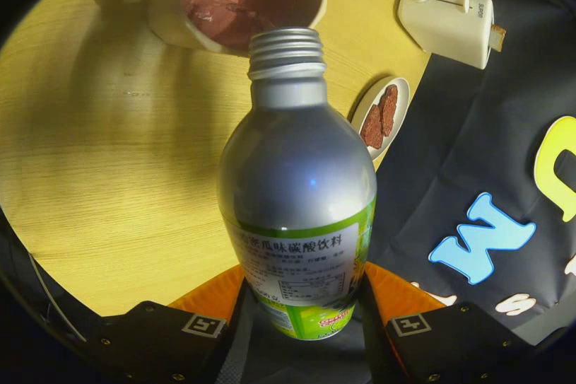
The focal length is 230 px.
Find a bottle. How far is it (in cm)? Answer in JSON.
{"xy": [296, 165], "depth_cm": 6.9}
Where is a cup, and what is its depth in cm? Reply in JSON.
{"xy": [208, 15], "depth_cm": 14.0}
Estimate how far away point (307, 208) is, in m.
0.070
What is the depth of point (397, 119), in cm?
49.4
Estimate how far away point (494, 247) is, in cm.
52.0
